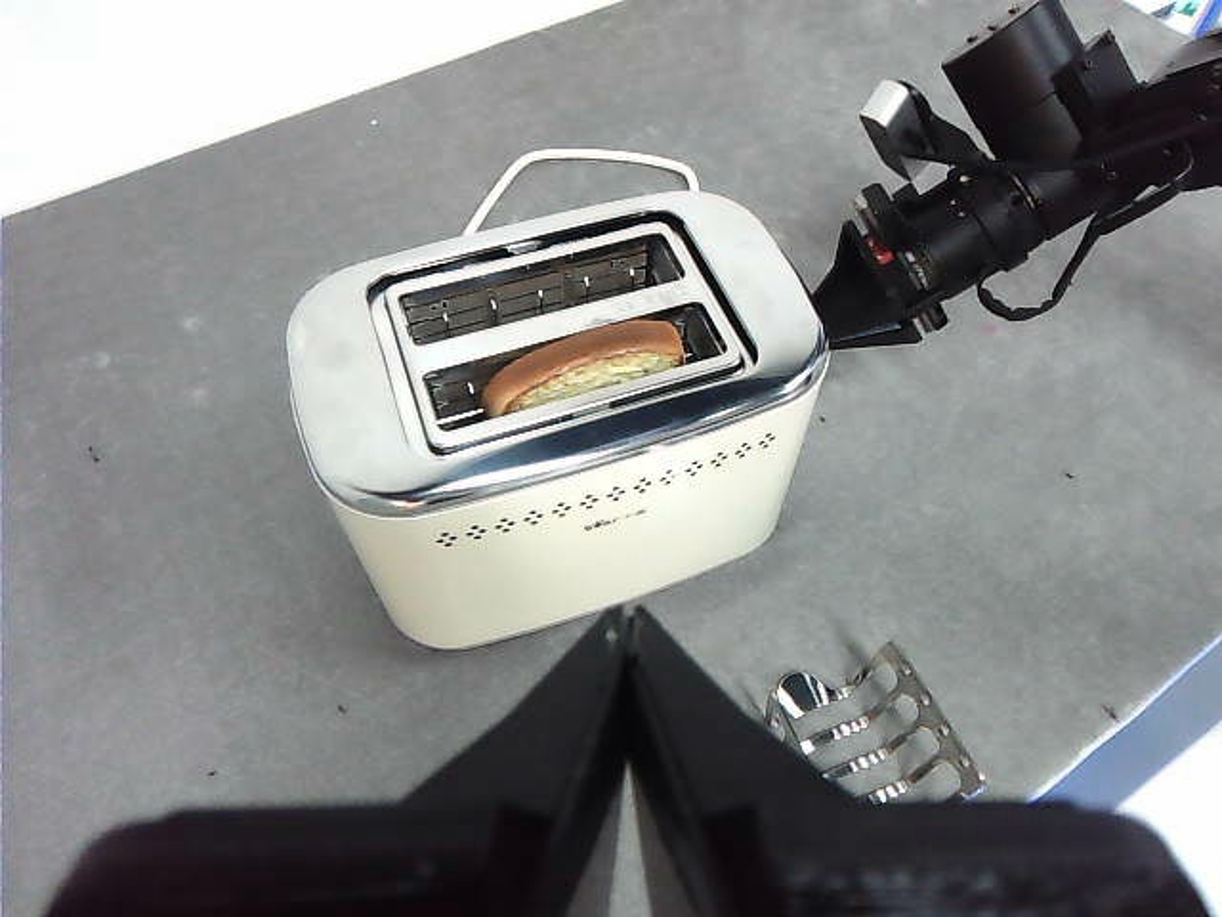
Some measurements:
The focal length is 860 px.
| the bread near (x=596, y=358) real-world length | 0.10 metres |
